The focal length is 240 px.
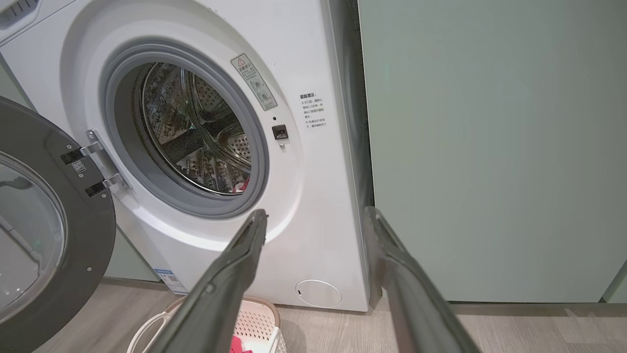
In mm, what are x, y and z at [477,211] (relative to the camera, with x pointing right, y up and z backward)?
(262, -53, -373)

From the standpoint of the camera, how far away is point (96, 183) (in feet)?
1.572

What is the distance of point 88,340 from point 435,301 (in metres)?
1.084

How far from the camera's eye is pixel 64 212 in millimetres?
423

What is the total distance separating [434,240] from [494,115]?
0.227m

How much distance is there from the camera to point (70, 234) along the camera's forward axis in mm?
434

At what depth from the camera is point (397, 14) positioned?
0.853 ft

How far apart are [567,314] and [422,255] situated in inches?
16.05

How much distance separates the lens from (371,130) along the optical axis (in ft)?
1.104

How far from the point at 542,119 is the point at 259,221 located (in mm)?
376

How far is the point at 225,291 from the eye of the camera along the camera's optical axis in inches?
2.54

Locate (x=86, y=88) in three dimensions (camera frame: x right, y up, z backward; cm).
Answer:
(-41.2, 16.4, -41.7)

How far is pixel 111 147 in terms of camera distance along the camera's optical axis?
1.579 feet

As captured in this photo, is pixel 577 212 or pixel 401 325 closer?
pixel 401 325

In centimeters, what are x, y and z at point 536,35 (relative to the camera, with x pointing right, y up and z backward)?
(24.3, 15.6, -24.4)

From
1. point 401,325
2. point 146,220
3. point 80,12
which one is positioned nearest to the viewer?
point 401,325

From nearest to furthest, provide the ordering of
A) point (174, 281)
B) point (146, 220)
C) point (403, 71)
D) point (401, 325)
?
point (401, 325) → point (403, 71) → point (146, 220) → point (174, 281)

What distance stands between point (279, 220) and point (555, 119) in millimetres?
450

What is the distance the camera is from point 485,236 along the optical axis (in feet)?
1.293

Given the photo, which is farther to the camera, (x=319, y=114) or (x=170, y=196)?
(x=170, y=196)

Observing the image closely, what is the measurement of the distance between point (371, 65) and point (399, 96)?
0.176 ft

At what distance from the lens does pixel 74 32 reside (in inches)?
13.84

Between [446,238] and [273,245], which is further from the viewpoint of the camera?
[273,245]
